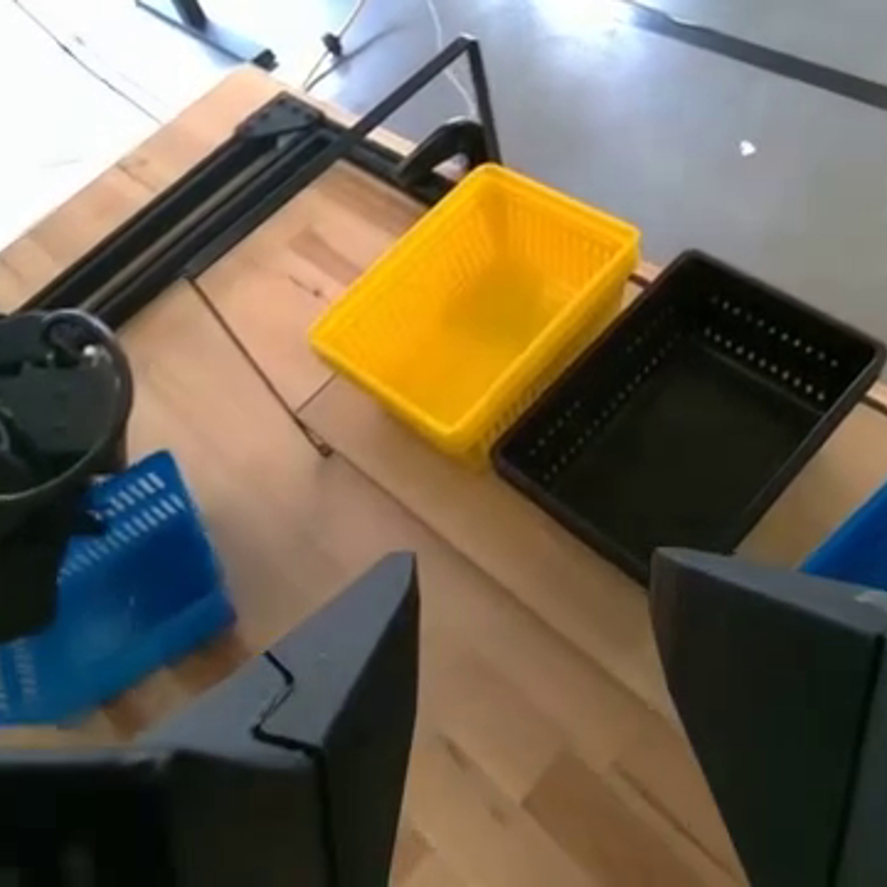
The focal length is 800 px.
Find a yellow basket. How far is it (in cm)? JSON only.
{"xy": [476, 311], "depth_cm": 55.7}
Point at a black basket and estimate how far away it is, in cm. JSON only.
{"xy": [686, 405], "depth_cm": 45.7}
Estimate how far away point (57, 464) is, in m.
0.34
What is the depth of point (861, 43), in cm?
189.1
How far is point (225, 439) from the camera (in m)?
0.55
